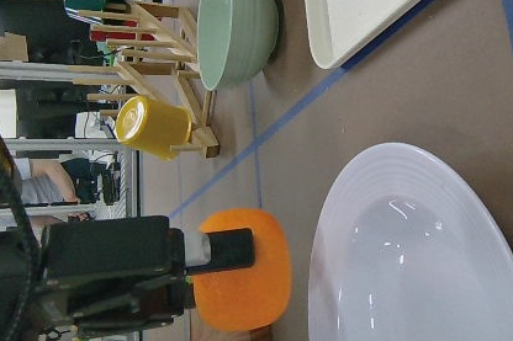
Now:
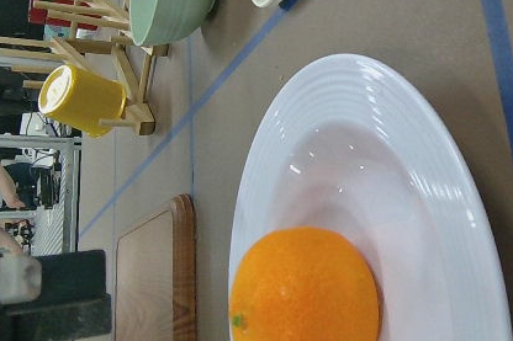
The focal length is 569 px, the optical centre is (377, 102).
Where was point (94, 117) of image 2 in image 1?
[165, 144]
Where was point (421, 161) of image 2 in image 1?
[478, 250]
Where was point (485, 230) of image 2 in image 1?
out of view
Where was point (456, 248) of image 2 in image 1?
[510, 326]
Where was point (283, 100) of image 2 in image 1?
[353, 169]
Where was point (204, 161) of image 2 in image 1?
[271, 192]
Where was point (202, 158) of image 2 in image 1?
[269, 188]
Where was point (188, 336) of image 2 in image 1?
out of view
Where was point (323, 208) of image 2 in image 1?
[390, 261]
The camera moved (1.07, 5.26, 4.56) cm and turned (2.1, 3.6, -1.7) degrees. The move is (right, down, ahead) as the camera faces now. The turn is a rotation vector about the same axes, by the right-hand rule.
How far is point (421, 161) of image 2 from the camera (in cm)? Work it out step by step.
Match in image 1: (478, 250)
Lens distortion: small
With the camera's turn undone = (478, 250) rotated by (-2.1, -3.6, 1.7) degrees = (438, 273)
Shift in y = 273 - 161 = 112 px
Pixels from centre = 273 - 102 = 171 px
Depth = (focal length * move down - pixels from centre * move ahead) / shift = (569 * 5.26 - 171 * 4.56) / 112 = (2992.94 - 779.76) / 112 = 2213.18 / 112 = 19.8 cm
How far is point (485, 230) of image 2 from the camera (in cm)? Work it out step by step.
Match in image 1: out of view, so can't triangulate
Estimated depth ~ 16.5 cm
